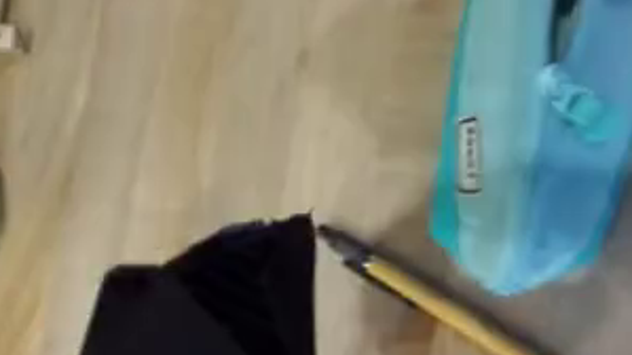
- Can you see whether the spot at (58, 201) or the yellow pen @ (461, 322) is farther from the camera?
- Probably the spot at (58, 201).
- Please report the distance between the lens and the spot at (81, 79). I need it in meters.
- Looks like 0.463 meters.
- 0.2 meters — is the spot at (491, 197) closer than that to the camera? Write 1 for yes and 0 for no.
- 0
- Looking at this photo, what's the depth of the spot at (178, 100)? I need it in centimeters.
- Approximately 43.9 centimeters.
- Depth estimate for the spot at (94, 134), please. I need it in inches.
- That's 18.0 inches.
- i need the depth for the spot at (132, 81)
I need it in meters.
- It's roughly 0.451 meters from the lens.
